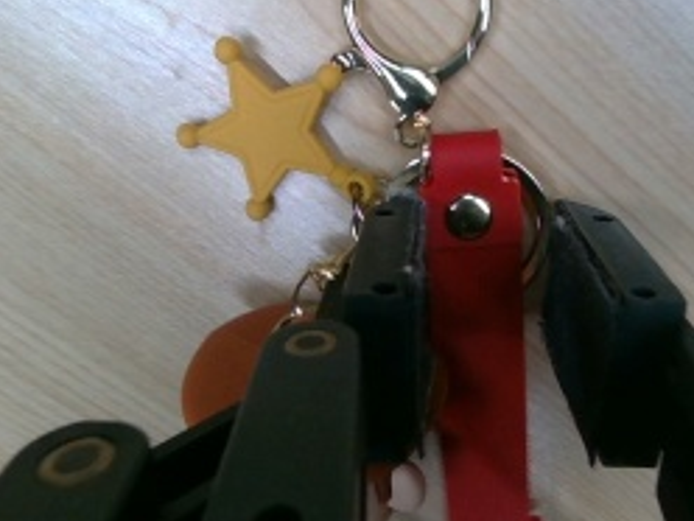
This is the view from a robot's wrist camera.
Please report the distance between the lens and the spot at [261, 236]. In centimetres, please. 11.3 cm
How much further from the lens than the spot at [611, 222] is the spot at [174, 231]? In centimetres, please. 3.2 cm
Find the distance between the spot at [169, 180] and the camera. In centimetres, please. 11.1 cm
